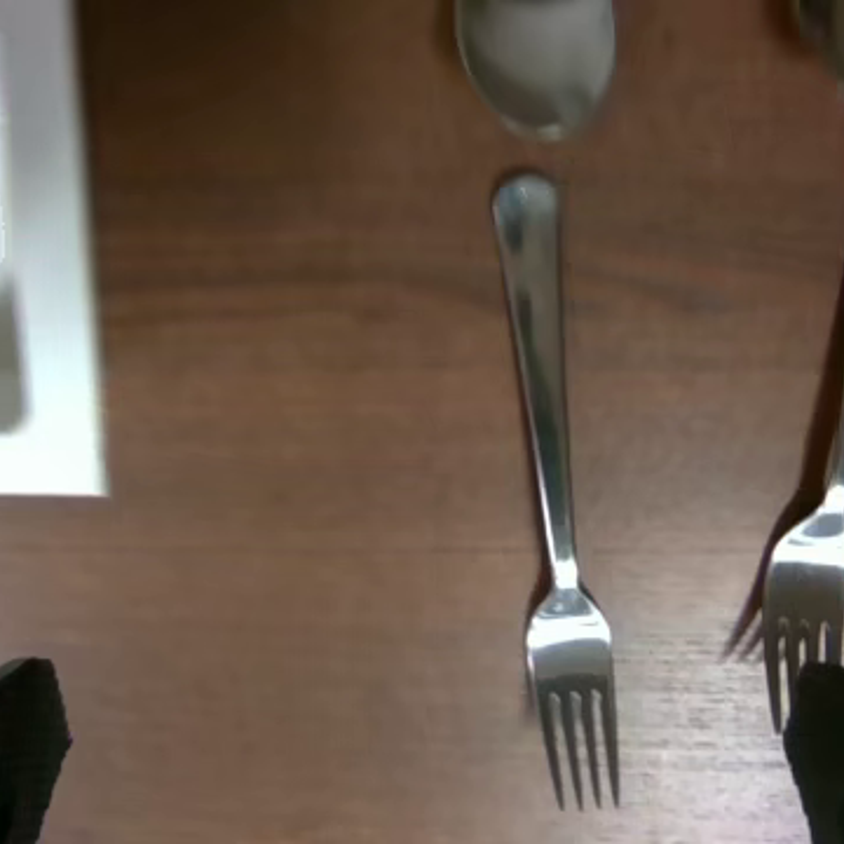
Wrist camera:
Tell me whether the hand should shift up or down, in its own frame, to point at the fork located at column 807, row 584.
Down.

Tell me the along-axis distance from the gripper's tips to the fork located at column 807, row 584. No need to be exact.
About 5 inches.

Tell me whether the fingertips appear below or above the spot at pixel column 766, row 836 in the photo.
Above.

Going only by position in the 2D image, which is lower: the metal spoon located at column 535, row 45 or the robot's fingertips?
The robot's fingertips.

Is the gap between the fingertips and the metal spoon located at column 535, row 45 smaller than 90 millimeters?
No.

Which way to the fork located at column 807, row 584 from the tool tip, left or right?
Right.

